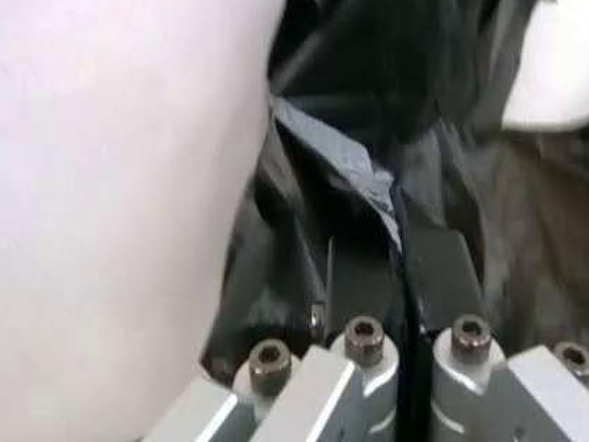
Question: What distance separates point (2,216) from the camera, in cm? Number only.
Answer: 33.4

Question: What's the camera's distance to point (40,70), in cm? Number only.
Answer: 29.7

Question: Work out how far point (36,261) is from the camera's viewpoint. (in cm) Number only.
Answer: 36.0

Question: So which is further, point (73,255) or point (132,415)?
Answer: point (132,415)

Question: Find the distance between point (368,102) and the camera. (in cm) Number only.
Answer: 36.9

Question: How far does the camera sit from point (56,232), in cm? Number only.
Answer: 35.3

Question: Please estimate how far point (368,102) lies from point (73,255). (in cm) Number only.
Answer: 24.1

